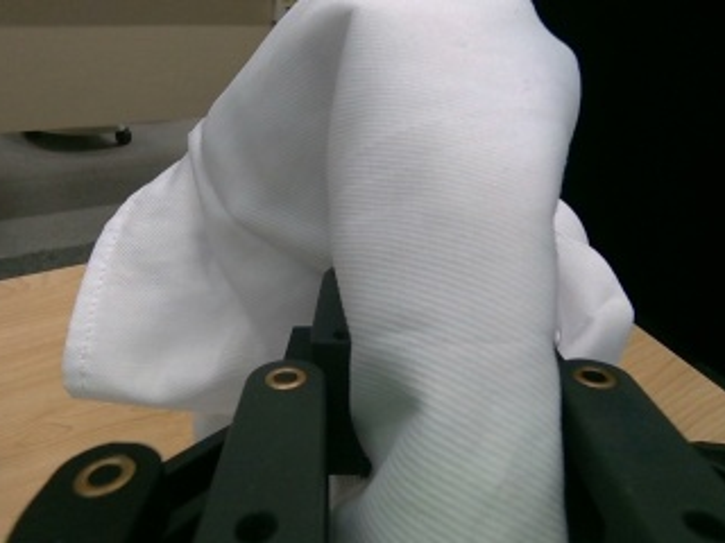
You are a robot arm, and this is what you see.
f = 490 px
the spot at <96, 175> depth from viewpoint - 1.759 m
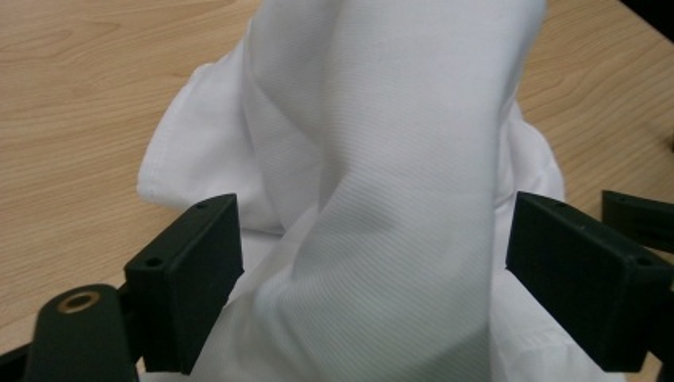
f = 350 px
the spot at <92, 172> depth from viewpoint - 0.160 m
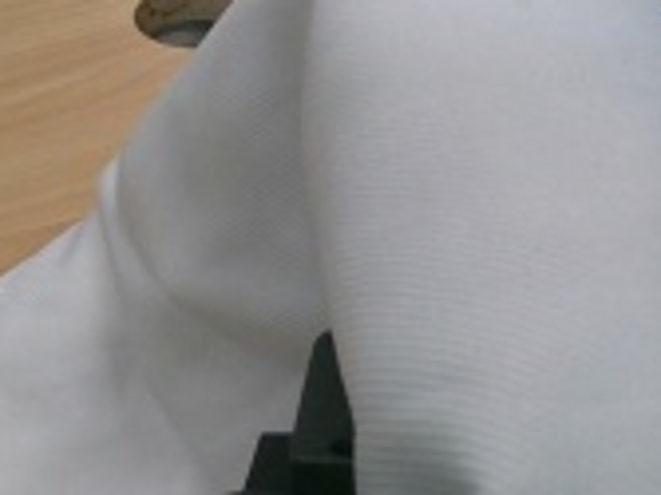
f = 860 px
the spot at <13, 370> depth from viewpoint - 0.122 m
